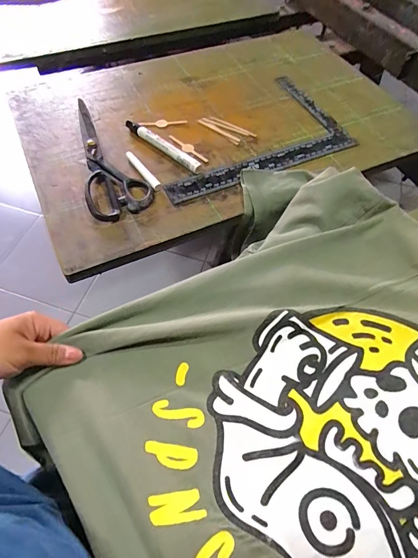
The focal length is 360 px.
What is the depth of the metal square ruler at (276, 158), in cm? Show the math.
Opposite edges: (164, 190), (344, 129)
Physical span across the line of sight ≈ 28.9 cm
Span in the image = √((344 − 164)² + (190 − 129)²) = 190 px
Depth = focal length × physical span ÷ span in the image = 360 × 28.9 ÷ 190 = 54.8 cm
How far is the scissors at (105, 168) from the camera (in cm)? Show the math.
Opposite edges: (77, 101), (154, 199)
Physical span across the line of sight ≈ 17.1 cm
Span in the image = √((154 − 77)² + (199 − 101)²) = 125 px
Depth = focal length × physical span ÷ span in the image = 360 × 17.1 ÷ 125 = 49.2 cm
